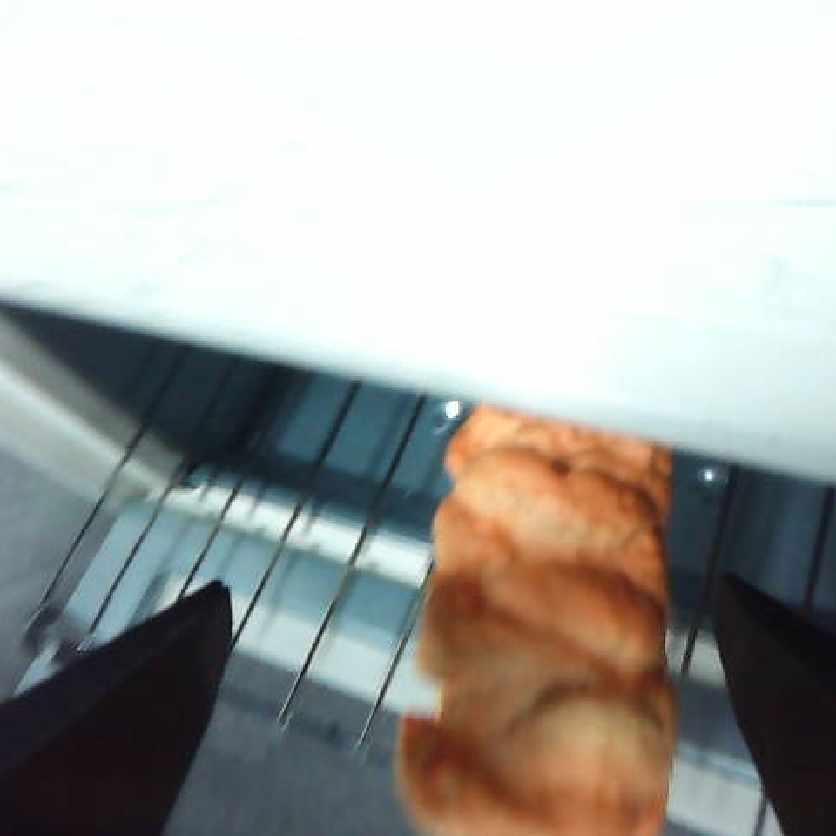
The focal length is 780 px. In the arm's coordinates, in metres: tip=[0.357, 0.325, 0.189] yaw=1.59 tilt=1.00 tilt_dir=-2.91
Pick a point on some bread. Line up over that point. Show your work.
Bread: pixel (547, 643)
Going straight down, the gripper lands at: (524, 662)
Error right in the picture ~ 0.004 m
Error up in the picture ~ 0.003 m
Picture right, in the arm's axes = (cos(yaw), sin(yaw)) = (cos(1.59), sin(1.59)) = (-0.019, 1.000)
Picture up, in the arm's axes = (-sin(yaw), cos(yaw)) = (-1.000, -0.019)
Move = error right * picture right + error up * picture up = 0.004 * (-0.019, 1.000) + 0.003 * (-1.000, -0.019) = (-0.003, 0.004) m
Goal = tip + move = (0.357, 0.325) + (-0.003, 0.004) = (0.354, 0.329) m
Distance to move = sqrt((-0.003)**2 + 0.004**2) = 0.005 m
Lined up already (within 0.02 m)? 0.005 < 0.02, so yes
